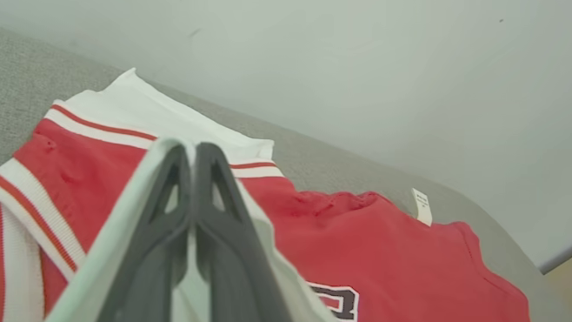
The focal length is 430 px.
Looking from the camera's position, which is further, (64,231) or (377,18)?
(377,18)

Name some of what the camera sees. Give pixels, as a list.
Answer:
- garment [369,250]

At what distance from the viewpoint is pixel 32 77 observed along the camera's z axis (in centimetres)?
23.4

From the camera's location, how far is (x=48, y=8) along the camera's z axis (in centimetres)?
38.9

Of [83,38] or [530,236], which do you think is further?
[530,236]

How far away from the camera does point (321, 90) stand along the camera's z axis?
59.8 centimetres

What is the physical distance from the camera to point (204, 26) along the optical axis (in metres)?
0.472

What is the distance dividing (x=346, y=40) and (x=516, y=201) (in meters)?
0.622

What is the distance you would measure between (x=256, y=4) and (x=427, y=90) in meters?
0.312

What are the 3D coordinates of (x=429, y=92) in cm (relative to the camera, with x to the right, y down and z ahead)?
(20.6, -10.1, 67.6)

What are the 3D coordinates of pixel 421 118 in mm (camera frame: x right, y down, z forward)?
(202, -66, 708)

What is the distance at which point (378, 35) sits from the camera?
1.878ft

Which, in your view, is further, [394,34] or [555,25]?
[555,25]

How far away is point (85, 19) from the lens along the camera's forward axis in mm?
412

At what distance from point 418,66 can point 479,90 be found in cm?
13.4

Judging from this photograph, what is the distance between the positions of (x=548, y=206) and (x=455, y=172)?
1.130 feet

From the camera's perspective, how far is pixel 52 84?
0.793 ft

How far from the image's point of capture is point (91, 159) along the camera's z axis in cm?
21.1
